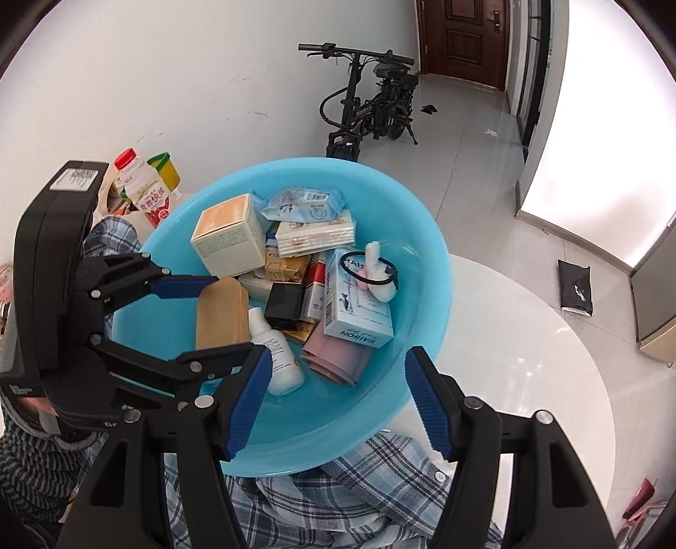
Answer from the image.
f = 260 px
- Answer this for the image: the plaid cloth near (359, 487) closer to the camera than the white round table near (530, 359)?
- yes
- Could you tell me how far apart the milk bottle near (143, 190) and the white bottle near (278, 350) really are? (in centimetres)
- roughly 33.9 centimetres
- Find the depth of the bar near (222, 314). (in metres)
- roughly 0.167 metres
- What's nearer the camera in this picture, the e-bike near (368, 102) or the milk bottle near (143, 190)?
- the milk bottle
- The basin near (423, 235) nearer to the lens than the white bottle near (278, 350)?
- yes
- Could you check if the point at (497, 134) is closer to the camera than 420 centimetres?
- yes
